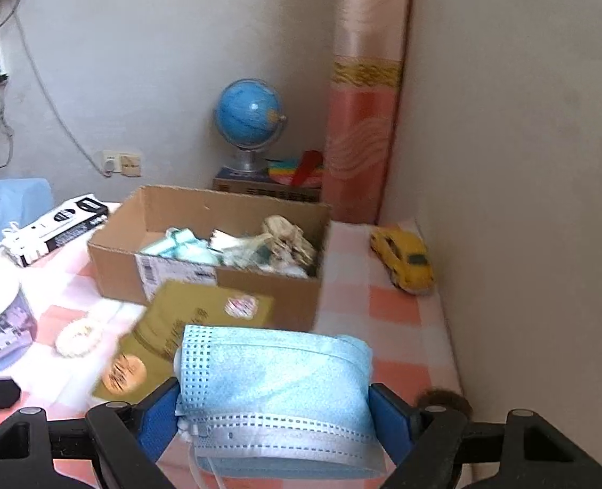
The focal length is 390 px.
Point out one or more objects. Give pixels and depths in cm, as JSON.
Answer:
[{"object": "yellow toy car", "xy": [404, 261], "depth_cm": 43.1}, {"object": "cardboard box", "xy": [206, 271], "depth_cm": 33.5}, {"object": "folded blue face mask", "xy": [276, 389], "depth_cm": 11.4}]

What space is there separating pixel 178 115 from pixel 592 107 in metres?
1.318

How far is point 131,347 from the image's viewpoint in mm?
247

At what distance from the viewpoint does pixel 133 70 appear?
1.215 m

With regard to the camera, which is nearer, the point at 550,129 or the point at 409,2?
the point at 550,129

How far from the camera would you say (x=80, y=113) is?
129.5cm

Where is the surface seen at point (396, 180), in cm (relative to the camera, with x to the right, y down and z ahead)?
(20.1, -13.8, 82.4)

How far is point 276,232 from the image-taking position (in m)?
0.378

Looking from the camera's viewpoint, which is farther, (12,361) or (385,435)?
(12,361)

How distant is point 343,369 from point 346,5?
822 mm

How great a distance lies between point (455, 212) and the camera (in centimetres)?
42.4

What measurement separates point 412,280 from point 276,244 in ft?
0.530

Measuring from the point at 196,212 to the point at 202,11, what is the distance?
0.997m

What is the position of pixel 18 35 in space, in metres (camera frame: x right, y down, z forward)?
(-1.076, -0.879, 1.112)

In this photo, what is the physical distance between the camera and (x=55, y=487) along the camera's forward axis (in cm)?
4.8

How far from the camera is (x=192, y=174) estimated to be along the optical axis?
4.615ft

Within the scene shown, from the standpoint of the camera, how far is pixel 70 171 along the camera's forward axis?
142.3cm
